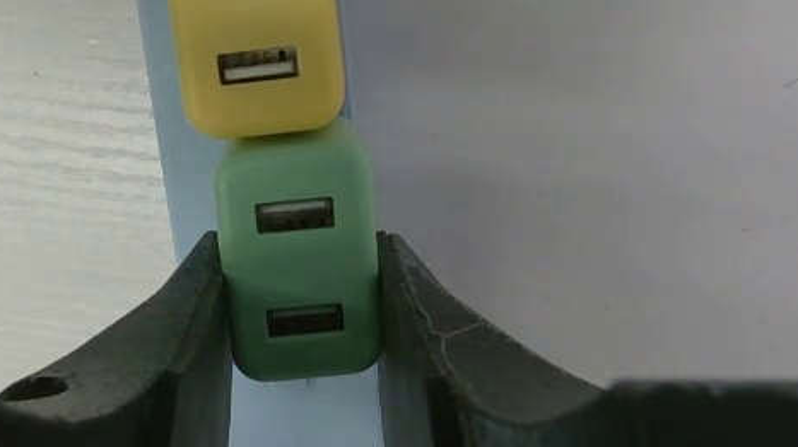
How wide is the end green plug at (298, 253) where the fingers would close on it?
roughly 2.5 cm

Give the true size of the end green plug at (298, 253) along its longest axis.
roughly 4.1 cm

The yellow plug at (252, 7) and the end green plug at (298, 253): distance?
roughly 4.0 cm

